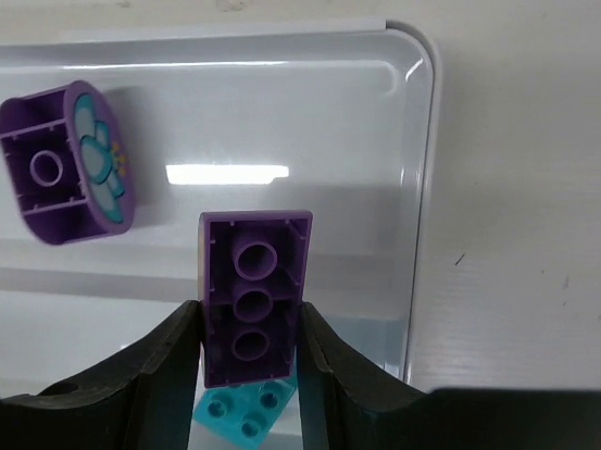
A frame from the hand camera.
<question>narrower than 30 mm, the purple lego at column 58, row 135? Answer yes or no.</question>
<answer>No</answer>
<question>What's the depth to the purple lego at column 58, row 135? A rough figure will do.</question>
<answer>163 mm</answer>
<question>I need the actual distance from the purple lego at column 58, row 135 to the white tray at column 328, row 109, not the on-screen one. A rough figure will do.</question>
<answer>109 mm</answer>
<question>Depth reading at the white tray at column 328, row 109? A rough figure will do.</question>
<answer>180 mm</answer>
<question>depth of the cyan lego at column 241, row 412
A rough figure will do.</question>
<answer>175 mm</answer>
